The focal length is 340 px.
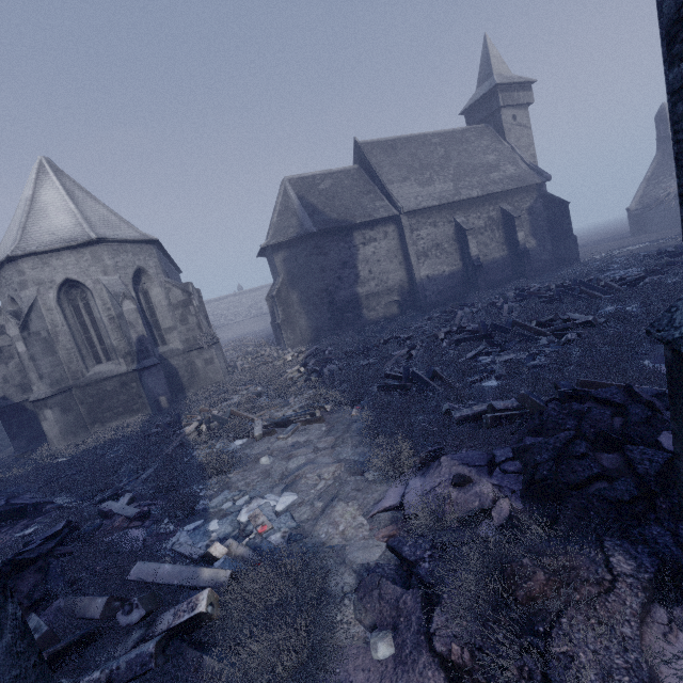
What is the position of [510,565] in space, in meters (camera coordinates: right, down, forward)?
(1.46, 1.93, 2.95)

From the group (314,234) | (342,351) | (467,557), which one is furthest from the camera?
(314,234)

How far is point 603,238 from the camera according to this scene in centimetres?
5044

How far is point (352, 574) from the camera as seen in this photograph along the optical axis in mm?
3762

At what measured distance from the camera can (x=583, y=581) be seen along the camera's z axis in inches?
103

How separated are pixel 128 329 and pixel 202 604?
1261cm

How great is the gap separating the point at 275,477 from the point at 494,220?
1005 inches

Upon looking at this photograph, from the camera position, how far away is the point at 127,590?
13.3 ft

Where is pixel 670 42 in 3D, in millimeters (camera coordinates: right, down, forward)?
(2113, -1921, 2191)

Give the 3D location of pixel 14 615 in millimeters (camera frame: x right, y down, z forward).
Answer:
(-1220, 1021, 1273)

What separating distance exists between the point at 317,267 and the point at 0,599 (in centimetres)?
2159

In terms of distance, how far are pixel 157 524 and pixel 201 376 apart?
1154cm

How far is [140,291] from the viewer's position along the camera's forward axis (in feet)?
50.5

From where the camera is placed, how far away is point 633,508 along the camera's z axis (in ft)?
9.64

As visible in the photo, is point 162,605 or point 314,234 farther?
point 314,234

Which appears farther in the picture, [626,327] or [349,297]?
[349,297]

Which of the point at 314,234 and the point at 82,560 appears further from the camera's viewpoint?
the point at 314,234

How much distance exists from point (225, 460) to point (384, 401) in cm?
375

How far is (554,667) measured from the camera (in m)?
2.20

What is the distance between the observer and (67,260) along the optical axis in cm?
1326

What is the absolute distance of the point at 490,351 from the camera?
10.0 meters

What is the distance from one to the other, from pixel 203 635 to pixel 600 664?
3336 millimetres

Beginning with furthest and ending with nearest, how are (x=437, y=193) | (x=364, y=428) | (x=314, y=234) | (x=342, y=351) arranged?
(x=437, y=193) > (x=314, y=234) > (x=342, y=351) > (x=364, y=428)
